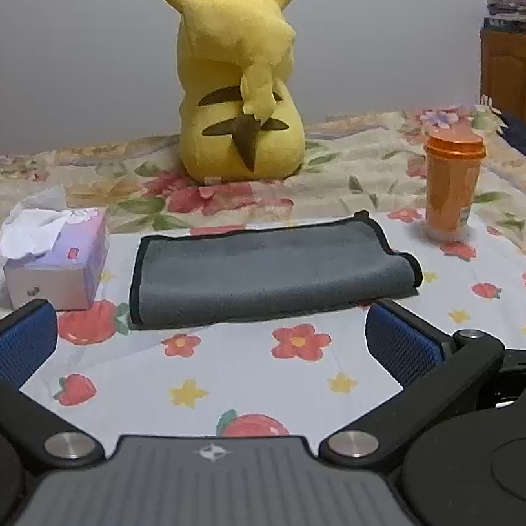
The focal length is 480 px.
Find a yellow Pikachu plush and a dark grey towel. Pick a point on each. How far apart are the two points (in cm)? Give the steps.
Yellow Pikachu plush: pixel (241, 120), depth ≈ 79.9 cm
Dark grey towel: pixel (251, 274), depth ≈ 51.0 cm
Offset in the image plane ≈ 20.8 cm
Depth offset = 79.9 - 51.0 = 28.9 cm
Total distance = √(offset in the image plane² + depth offset²) = √(20.8² + 28.9²) = 35.6 cm
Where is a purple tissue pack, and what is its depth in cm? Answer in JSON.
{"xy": [65, 274], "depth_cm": 46.5}
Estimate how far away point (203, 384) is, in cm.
37.0
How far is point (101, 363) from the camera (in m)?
0.40
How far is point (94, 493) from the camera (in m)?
0.05
